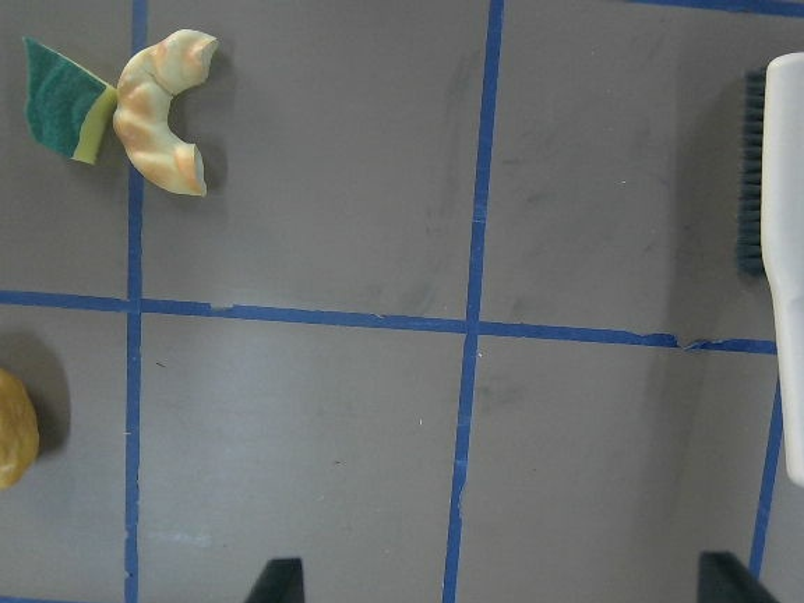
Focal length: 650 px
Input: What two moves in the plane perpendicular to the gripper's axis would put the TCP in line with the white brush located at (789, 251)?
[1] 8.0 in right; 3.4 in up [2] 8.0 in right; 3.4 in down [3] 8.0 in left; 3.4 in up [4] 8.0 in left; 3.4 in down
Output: [1] 8.0 in right; 3.4 in up
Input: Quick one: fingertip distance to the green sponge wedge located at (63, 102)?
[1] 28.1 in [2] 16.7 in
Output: [2] 16.7 in
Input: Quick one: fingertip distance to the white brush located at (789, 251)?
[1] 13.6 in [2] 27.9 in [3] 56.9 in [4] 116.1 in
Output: [1] 13.6 in
